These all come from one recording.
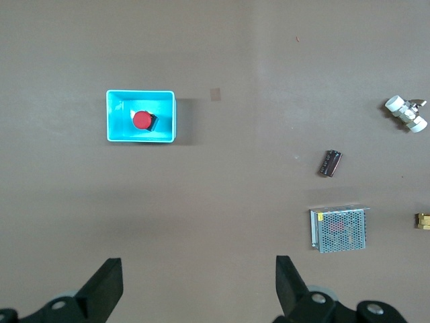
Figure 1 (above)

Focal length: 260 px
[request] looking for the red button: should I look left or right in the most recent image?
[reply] Left
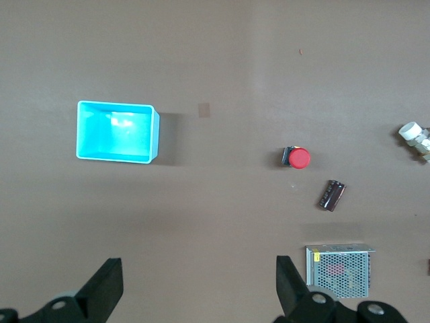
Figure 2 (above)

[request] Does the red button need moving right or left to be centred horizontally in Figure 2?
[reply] Left
